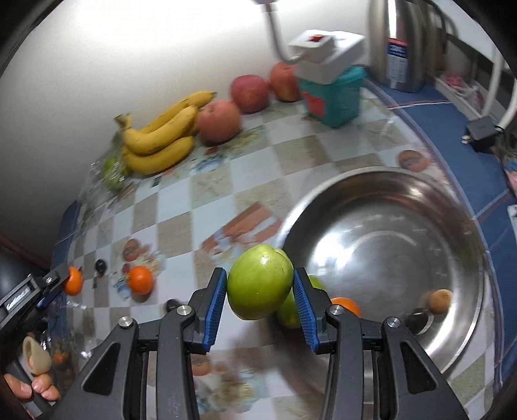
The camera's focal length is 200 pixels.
**Question:** To give the green apple at (261, 274) more sideways clearance from the small orange at (141, 282), which way should the green apple at (261, 274) be slid in the image, right or left?
(A) right
(B) left
**Answer:** A

**Question:** If I push the steel bowl at (383, 236) from its left side, will it move toward the centre or away from the centre of the photo?
(A) away from the centre
(B) toward the centre
**Answer:** A

**Question:** To carry the green apple at (261, 274) over to the small orange at (141, 282), should the arm head toward the left side of the frame?
(A) no
(B) yes
**Answer:** B

**Question:** If the green apple at (261, 274) and the small orange at (141, 282) were slid sideways until both sat on one line of sight from the camera, which would block the view of the other, the small orange at (141, 282) or the green apple at (261, 274)?
(A) the small orange
(B) the green apple
**Answer:** B

